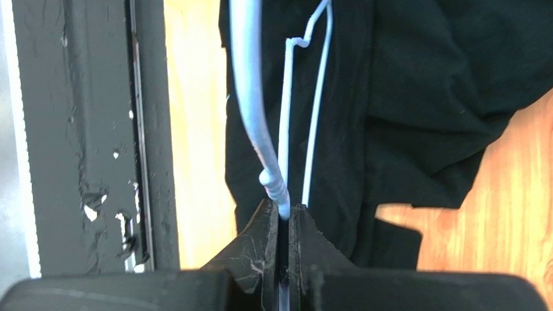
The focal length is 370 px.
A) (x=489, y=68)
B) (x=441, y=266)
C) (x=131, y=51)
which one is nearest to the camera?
(x=489, y=68)

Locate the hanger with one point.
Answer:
(245,67)

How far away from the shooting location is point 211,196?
1.222 feet

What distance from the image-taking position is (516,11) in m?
0.258

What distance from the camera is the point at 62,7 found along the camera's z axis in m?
0.377

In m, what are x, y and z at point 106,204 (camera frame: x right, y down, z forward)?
(-0.175, 0.051, 0.388)

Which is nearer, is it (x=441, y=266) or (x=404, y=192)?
(x=404, y=192)

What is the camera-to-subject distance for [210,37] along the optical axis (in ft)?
1.189

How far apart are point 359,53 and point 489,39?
9.4 cm

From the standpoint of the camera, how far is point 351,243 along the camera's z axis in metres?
0.310

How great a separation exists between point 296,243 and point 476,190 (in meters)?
0.297

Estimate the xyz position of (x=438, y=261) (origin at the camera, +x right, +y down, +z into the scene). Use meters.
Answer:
(0.155, 0.101, 0.344)

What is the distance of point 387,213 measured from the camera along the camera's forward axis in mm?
348

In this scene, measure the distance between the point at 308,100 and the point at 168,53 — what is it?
0.153 metres

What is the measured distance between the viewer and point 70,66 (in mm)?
381

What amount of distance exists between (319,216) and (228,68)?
6.40 inches

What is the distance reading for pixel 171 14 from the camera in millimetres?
367
